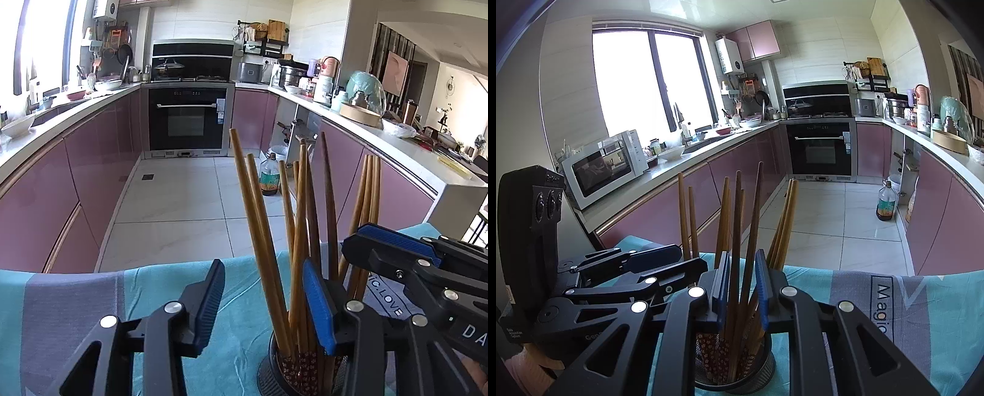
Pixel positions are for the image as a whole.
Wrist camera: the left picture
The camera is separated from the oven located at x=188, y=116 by 2.03 m.
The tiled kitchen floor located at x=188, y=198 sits 1.68 m from the camera.
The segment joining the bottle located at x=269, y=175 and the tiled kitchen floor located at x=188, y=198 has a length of 0.65 m.
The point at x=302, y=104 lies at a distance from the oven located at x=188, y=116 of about 1.14 m.
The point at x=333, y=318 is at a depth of 0.07 m.
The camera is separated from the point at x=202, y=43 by 1.97 m.
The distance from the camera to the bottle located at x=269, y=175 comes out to 1.74 m.
